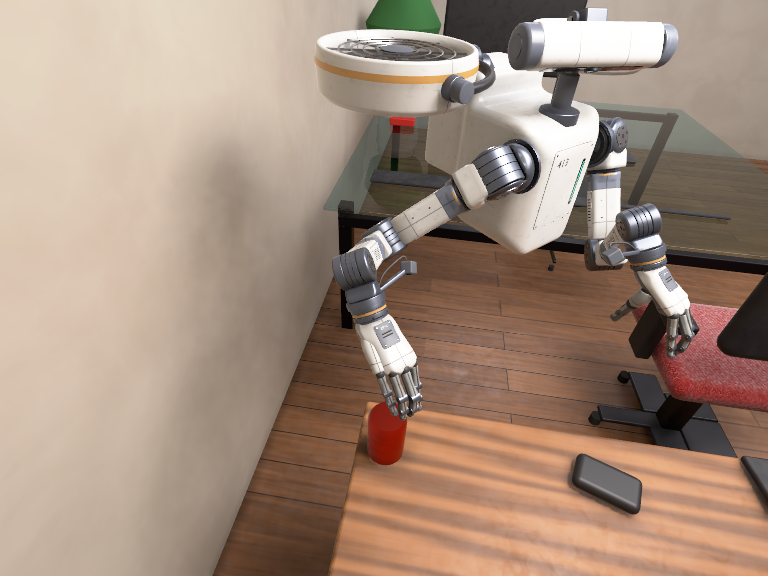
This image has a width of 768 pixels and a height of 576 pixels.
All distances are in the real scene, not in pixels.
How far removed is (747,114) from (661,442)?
4186mm

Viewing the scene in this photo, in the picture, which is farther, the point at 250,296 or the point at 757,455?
the point at 757,455

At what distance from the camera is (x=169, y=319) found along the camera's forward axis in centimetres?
94.8

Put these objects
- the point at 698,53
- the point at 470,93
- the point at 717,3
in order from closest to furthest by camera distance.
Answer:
the point at 470,93
the point at 717,3
the point at 698,53

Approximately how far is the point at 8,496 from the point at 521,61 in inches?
40.64

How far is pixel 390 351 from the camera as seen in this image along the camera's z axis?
670 millimetres

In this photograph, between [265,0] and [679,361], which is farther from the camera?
[679,361]

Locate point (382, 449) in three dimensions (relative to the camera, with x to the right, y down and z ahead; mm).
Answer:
(-3, 327, 859)

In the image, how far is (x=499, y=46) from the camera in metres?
2.417

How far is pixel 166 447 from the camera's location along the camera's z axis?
1.002 meters

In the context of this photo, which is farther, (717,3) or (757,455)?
(717,3)

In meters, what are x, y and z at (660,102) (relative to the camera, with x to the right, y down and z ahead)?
(2.757, -1.849, 4.225)

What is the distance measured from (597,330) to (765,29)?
11.958 feet

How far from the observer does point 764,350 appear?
1149 millimetres

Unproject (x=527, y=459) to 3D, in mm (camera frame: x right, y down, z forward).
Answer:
(312, 372, 920)

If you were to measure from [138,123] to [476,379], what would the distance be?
1.700 metres

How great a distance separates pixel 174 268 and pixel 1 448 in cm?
44.7

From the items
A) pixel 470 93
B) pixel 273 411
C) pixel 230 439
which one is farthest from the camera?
pixel 273 411

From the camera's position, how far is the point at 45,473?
66.9 cm

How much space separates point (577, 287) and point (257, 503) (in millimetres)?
2117

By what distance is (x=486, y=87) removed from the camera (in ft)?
2.265

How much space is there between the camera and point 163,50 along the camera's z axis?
81.6cm

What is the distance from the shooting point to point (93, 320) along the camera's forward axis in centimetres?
72.7
